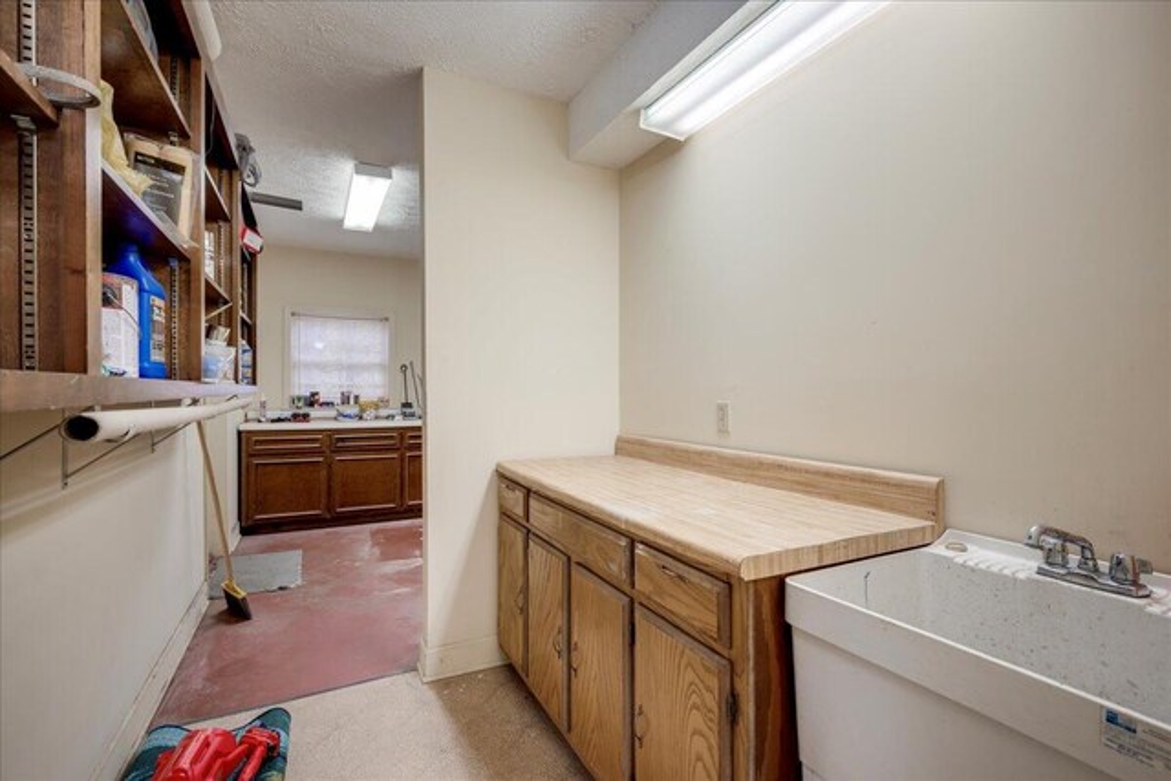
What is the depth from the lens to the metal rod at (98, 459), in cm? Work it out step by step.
Edges: (61, 440), (135, 438)
Physical span across the view ≈ 20.0 cm
Span in pixels = sqrt((135 - 61)^2 + (440 - 438)^2) = 74 px
Focal length ≈ 530 px
Depth = focal length * physical span / span in pixels = 530 * 20.0 / 74 = 143.2 cm
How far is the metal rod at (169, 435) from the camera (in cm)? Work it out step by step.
Edges: (150, 451), (185, 425)
Physical span across the view ≈ 18.0 cm
Span in pixels = sqrt((185 - 150)^2 + (451 - 425)^2) = 44 px
Depth = focal length * physical span / span in pixels = 530 * 18.0 / 44 = 216.8 cm
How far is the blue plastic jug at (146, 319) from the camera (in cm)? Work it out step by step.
Edges: (126, 243), (164, 378)
Physical span across the view ≈ 37.5 cm
Span in pixels = sqrt((164 - 126)^2 + (378 - 243)^2) = 140 px
Depth = focal length * physical span / span in pixels = 530 * 37.5 / 140 = 142.0 cm
